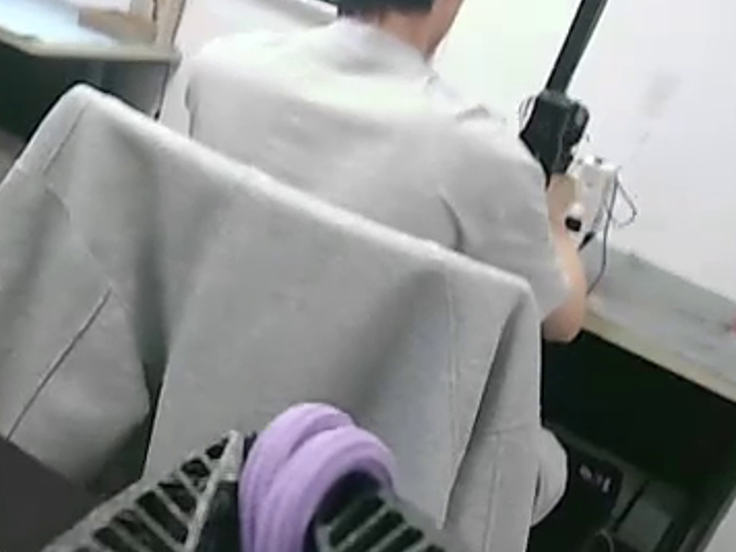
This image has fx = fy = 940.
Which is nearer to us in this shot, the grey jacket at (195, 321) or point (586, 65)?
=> grey jacket at (195, 321)
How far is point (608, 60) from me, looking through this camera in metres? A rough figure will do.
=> 2.11
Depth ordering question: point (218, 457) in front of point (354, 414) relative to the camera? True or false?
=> true
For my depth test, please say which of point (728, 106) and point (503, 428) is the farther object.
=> point (728, 106)
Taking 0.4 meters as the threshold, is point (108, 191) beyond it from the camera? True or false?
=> true
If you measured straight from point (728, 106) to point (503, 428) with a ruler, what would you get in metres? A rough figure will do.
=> 1.45
